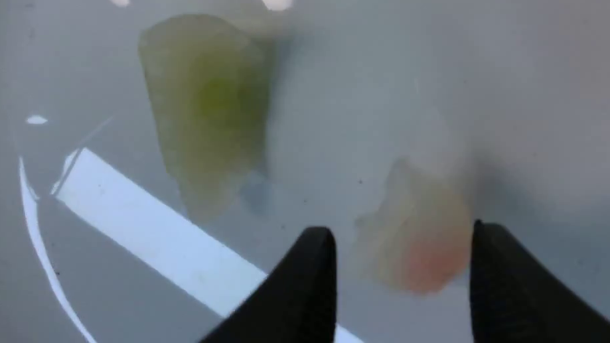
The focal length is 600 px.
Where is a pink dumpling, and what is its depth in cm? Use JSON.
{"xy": [417, 237], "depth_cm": 17.6}
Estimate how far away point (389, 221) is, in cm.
17.7
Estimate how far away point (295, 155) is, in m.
0.180
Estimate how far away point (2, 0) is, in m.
0.188
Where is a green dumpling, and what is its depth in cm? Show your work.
Location: (208, 104)
Opposite edges: (195, 14), (235, 192)
Apparent size = √((235 - 195)² + (192 - 14)²) = 182 px
Physical size ≈ 5.5 cm
Distance = focal length × physical size / apparent size = 600 × 5.5 / 182 = 18.1 cm
